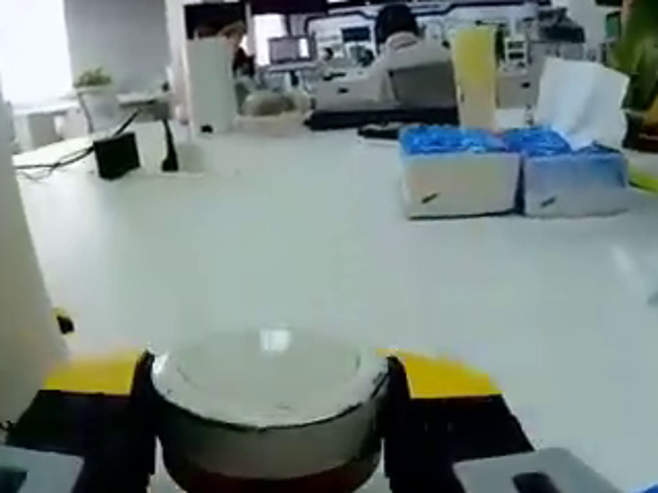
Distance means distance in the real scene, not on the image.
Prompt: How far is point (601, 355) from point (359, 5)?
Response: 600.0cm.

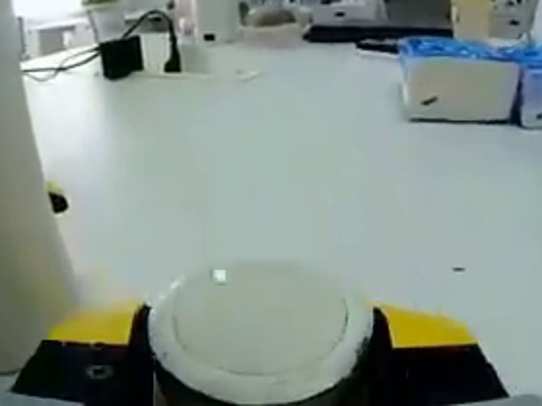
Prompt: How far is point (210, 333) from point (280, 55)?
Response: 62.3cm.

